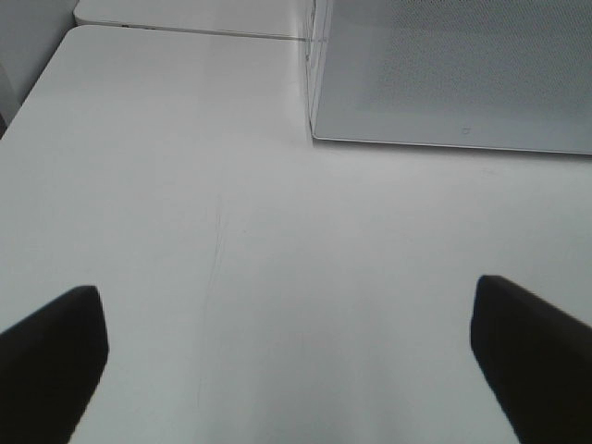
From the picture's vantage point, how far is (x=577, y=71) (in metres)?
0.446

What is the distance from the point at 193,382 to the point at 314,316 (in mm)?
107

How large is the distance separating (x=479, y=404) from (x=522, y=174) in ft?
0.889

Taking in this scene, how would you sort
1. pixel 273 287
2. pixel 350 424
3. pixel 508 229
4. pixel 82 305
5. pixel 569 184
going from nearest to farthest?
pixel 82 305, pixel 350 424, pixel 273 287, pixel 508 229, pixel 569 184

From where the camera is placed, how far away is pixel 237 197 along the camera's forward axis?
46.7cm

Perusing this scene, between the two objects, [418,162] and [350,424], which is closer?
[350,424]

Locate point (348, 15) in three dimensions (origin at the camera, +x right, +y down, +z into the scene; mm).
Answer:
(48, -166, 408)

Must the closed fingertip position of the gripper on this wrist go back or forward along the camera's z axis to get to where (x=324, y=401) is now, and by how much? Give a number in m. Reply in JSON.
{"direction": "forward", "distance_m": 0.215}

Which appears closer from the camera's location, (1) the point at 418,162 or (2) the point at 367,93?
(2) the point at 367,93

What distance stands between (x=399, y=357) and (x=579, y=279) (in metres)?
0.193

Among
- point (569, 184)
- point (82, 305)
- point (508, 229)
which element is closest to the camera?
point (82, 305)

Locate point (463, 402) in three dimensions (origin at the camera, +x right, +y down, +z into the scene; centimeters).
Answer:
(12.6, 14.9, 34.2)

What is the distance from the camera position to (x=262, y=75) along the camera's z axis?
2.029 ft

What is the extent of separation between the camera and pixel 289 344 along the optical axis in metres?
0.363

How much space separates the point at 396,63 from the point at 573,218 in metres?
0.240

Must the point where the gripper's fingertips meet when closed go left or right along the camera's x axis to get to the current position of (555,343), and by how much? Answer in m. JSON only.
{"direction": "right", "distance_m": 0.050}

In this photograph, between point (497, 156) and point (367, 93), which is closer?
point (367, 93)

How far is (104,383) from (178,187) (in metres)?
0.201

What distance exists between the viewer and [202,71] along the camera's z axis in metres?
0.616

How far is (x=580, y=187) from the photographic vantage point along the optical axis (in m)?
0.498

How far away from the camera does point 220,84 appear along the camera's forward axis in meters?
0.599

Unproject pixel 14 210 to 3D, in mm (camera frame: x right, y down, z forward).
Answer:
(-266, 8, 438)

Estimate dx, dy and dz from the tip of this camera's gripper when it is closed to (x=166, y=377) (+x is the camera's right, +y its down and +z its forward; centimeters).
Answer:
(-9.4, 9.8, 21.9)

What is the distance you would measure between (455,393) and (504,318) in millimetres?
277

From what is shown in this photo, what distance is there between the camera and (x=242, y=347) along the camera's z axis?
35.9 centimetres

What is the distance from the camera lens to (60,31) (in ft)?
2.162

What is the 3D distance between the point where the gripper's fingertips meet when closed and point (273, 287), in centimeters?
28.1
